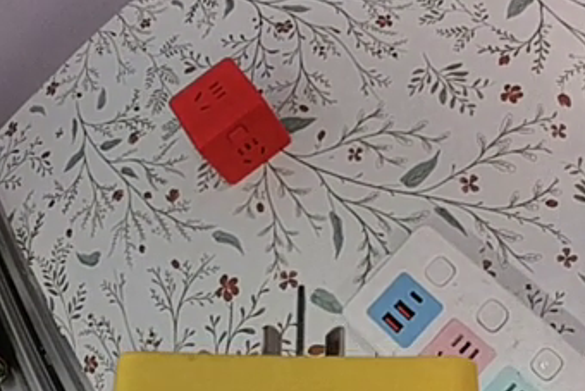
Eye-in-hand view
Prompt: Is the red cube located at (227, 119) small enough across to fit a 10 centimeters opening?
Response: yep

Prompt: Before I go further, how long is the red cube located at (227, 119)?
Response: That's around 8.0 centimeters.

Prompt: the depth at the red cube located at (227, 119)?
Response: Somewhere near 40.0 centimeters.

